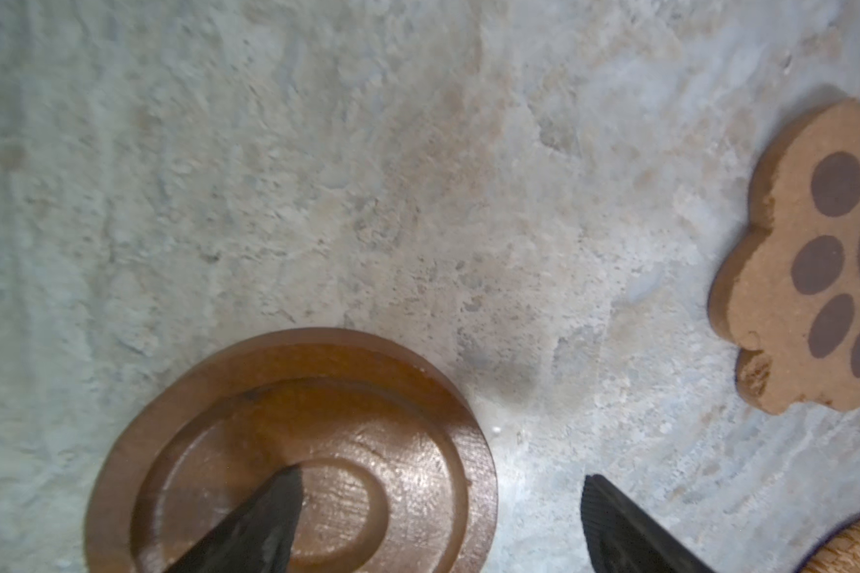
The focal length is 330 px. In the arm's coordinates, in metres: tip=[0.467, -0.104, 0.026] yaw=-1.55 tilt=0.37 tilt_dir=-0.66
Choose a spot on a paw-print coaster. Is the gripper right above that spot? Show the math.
Paw-print coaster: at (819, 296)
Where the gripper would land: (441, 460)
Error right in the picture: about 0.142 m
Error up in the picture: about 0.043 m
Picture right, in the arm's axes = (cos(yaw), sin(yaw)) = (cos(-1.55), sin(-1.55)) = (0.021, -1.000)
Picture up, in the arm's axes = (-sin(yaw), cos(yaw)) = (1.000, 0.021)
Move = error right * picture right + error up * picture up = 0.142 * (0.021, -1.000) + 0.043 * (1.000, 0.021) = (0.046, -0.141) m
Target = tip + move = (0.467, -0.104) + (0.046, -0.141) = (0.513, -0.245) m
Distance to move = sqrt(0.046^2 + (-0.141)^2) = 0.148 m
Lined up (within 0.02 m)? 0.148 >= 0.02, so no
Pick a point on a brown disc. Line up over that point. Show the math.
Brown disc: at (323, 398)
Where the gripper would land: (441, 460)
Error right in the picture: about -0.034 m
Error up in the picture: about 0.024 m
Picture right, in the arm's axes = (cos(yaw), sin(yaw)) = (cos(-1.55), sin(-1.55)) = (0.021, -1.000)
Picture up, in the arm's axes = (-sin(yaw), cos(yaw)) = (1.000, 0.021)
Move = error right * picture right + error up * picture up = -0.034 * (0.021, -1.000) + 0.024 * (1.000, 0.021) = (0.023, 0.035) m
Target = tip + move = (0.467, -0.104) + (0.023, 0.035) = (0.490, -0.069) m
Distance to move = sqrt(0.023^2 + 0.035^2) = 0.042 m
Lined up before the move (within 0.02 m)? 0.042 >= 0.02, so no
